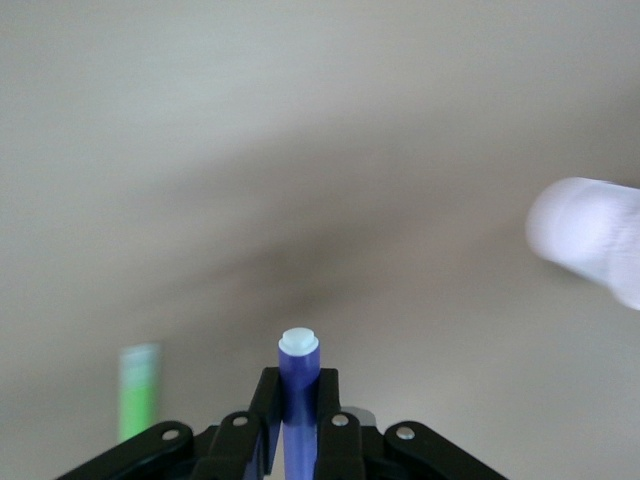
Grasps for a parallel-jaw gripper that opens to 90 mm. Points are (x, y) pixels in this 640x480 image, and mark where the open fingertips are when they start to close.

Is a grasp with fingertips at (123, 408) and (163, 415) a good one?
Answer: Yes

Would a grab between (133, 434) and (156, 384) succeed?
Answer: No

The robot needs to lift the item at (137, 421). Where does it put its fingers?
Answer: [[109, 405], [178, 413]]

